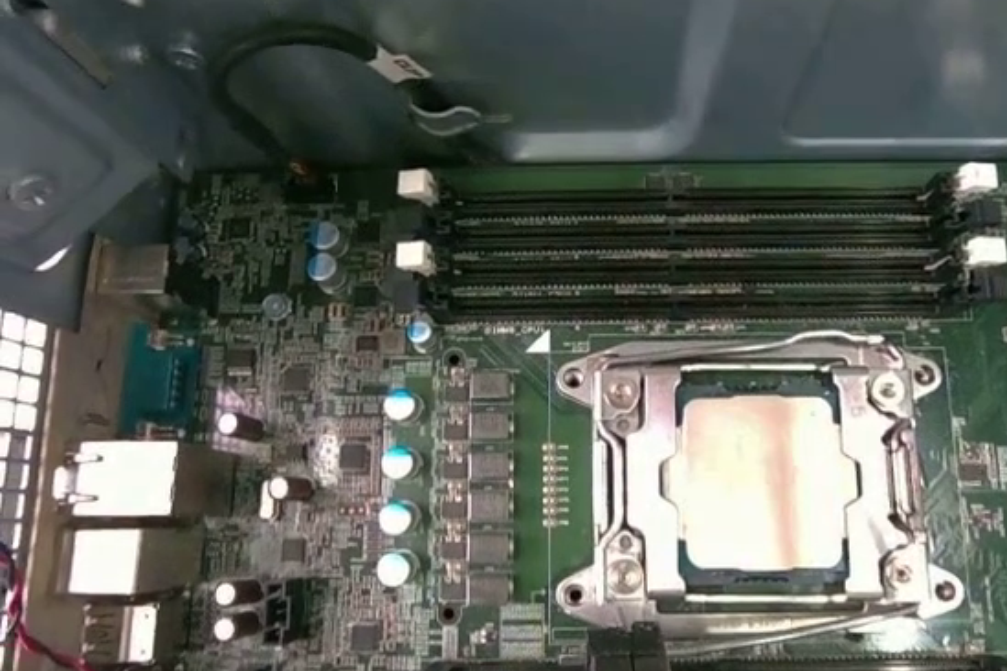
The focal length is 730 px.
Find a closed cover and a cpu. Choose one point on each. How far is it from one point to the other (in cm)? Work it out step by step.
Closed cover: at (624, 481), depth ~ 18.5 cm
Cpu: at (763, 488), depth ~ 18.1 cm
Gap across the image ~ 3.5 cm
Depth gap = 18.5 - 18.1 = 0.4 cm
Total distance = sqrt(gap across the image**2 + depth gap**2) = sqrt(3.5**2 + 0.4**2) = 3.5 cm
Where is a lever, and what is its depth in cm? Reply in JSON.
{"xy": [818, 627], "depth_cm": 18.0}
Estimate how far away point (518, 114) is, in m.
0.19
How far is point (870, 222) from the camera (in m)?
0.20
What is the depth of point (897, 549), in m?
0.18
